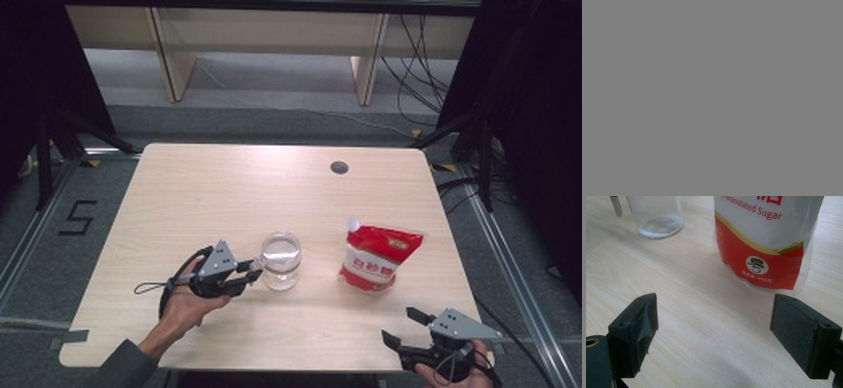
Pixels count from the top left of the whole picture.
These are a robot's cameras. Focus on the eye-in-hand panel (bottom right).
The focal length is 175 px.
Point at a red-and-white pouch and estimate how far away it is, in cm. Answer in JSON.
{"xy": [763, 240], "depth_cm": 14.5}
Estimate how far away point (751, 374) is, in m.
0.14
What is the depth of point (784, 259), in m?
0.15
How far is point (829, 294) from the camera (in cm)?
18.4
